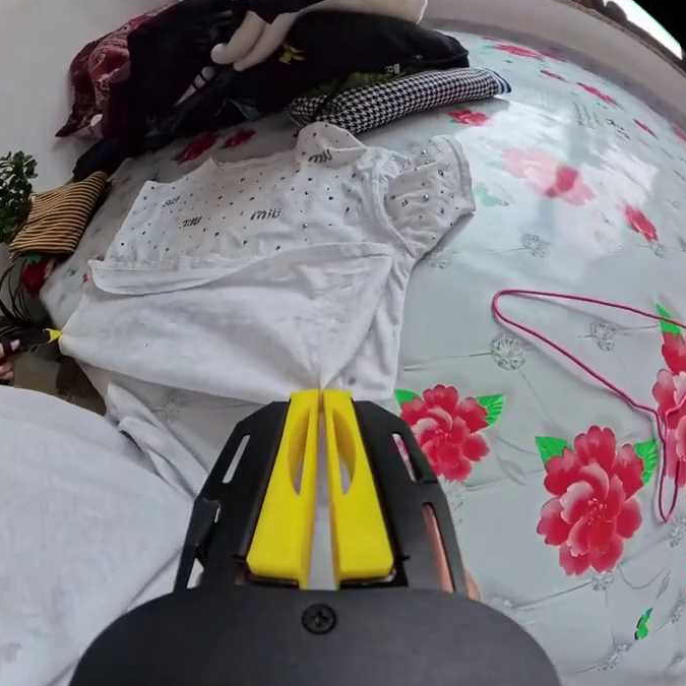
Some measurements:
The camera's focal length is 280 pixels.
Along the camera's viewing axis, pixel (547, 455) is 17.4 cm out.
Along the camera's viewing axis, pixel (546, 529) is 15.0 cm out.
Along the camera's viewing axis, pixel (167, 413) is 24.8 cm out.
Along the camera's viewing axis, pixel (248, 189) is 37.4 cm out.
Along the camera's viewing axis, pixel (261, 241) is 31.6 cm out.
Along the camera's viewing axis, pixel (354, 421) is 9.8 cm out.
